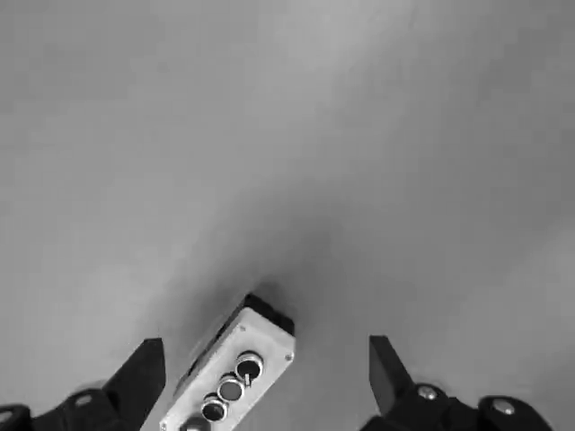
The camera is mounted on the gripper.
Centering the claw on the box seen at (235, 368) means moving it 4.6 cm left and 12.3 cm down.
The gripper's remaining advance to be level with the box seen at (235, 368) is 18.6 cm.
